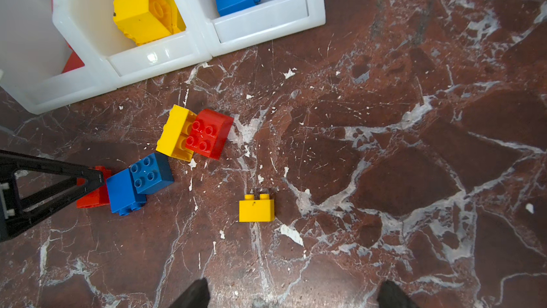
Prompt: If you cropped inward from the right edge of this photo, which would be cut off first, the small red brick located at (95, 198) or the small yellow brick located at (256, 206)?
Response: the small yellow brick

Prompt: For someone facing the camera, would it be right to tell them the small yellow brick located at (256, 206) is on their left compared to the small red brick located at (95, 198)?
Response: yes

